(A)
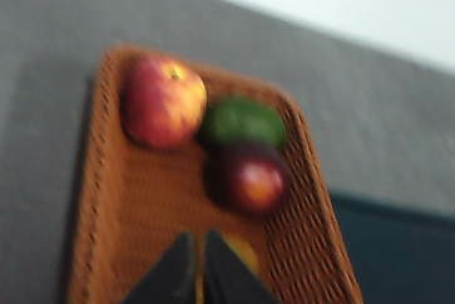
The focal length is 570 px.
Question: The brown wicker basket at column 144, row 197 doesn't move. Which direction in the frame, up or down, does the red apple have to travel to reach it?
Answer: down

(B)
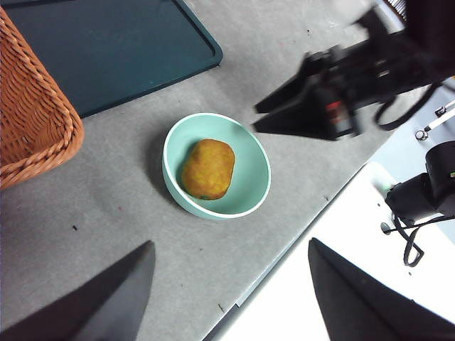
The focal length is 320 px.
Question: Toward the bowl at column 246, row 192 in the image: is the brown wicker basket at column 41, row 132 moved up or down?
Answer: down

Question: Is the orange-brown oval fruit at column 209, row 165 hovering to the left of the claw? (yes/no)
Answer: yes

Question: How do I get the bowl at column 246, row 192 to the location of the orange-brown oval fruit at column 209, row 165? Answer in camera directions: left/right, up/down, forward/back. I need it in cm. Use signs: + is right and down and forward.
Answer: -4.0, -3.0, -2.3

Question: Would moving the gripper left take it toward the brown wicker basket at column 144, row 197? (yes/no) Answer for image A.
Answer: yes

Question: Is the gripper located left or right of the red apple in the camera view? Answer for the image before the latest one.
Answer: right

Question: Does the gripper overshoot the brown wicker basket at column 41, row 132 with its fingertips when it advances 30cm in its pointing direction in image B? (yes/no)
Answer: yes

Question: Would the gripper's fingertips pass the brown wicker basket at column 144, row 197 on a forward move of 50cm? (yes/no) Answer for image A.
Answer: yes

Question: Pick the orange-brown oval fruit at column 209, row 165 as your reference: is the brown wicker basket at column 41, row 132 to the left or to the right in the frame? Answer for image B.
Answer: left

